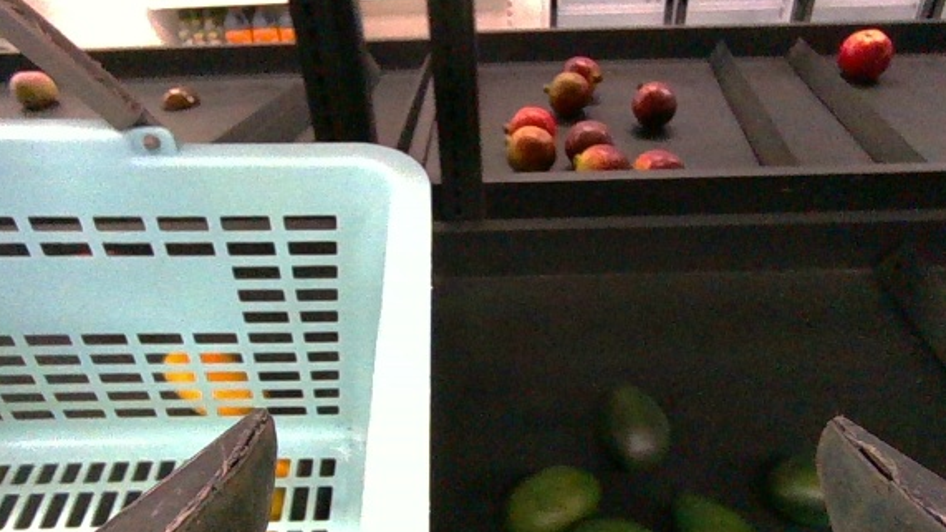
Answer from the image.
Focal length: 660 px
Along the approach axis only, how far from the fingertips to the shopping basket near [178, 198]? Roughly is fine.
Answer: 21 cm from the fingertips.
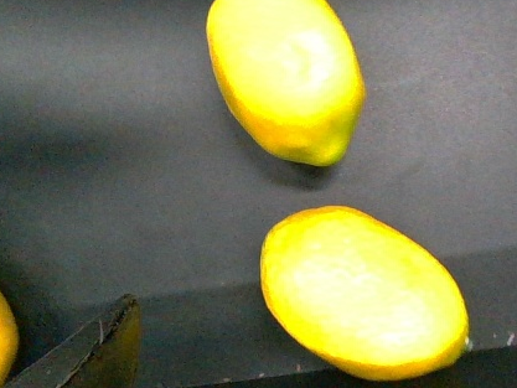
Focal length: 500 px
Along the approach axis only, how far from the fingertips to the yellow lemon near [363, 293]? Roughly is fine.
Answer: 5 cm from the fingertips.
